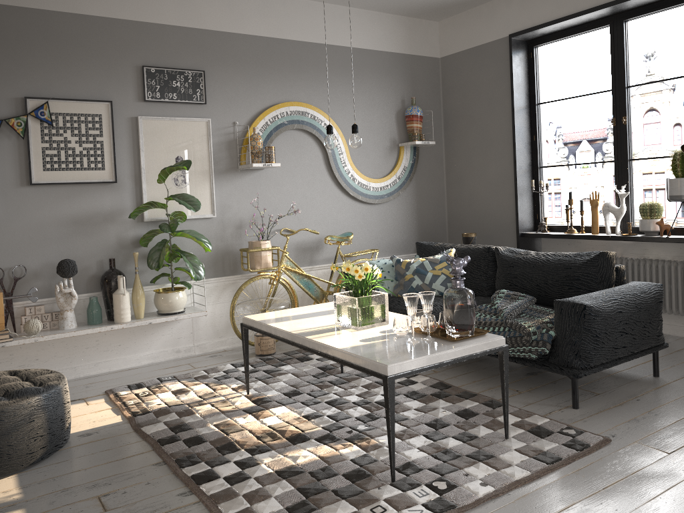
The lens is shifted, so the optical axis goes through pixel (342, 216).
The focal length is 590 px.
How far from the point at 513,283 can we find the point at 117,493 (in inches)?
109

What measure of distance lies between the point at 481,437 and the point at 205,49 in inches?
141

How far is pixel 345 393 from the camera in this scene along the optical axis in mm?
3572

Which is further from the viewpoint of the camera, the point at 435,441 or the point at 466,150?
the point at 466,150

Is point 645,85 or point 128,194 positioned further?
point 645,85

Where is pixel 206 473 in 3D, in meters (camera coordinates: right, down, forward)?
(-0.59, 1.13, 2.58)

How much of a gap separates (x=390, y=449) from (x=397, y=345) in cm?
48

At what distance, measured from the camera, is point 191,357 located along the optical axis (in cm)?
467

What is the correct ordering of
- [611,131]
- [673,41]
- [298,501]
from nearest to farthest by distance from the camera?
[298,501] < [673,41] < [611,131]

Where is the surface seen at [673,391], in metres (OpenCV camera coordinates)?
(1.90, 1.01, 3.39)

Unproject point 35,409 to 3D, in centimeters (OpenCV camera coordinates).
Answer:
(-144, 91, 279)

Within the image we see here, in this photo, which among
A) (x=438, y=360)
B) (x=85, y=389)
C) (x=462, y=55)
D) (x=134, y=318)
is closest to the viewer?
(x=438, y=360)

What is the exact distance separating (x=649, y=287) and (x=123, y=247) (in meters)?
3.62

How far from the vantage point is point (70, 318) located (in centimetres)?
407

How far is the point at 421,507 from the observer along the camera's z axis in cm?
223

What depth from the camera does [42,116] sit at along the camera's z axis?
162 inches

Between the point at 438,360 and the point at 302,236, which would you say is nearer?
the point at 438,360

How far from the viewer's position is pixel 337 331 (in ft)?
10.1

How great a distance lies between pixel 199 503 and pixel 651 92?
39.0 meters

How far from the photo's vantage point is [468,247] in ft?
15.2

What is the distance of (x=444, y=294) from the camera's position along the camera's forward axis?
2858 mm

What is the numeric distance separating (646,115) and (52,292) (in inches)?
1498

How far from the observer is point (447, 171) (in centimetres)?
624
